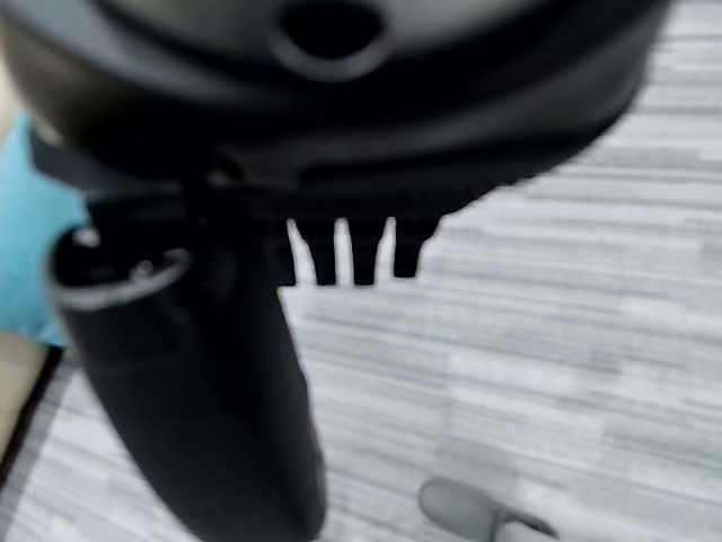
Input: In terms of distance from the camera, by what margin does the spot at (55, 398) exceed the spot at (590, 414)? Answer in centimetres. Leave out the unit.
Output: 25.8
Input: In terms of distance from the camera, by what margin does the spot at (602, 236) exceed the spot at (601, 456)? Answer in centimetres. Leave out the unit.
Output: 9.9
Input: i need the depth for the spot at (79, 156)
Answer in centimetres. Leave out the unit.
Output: 5.0
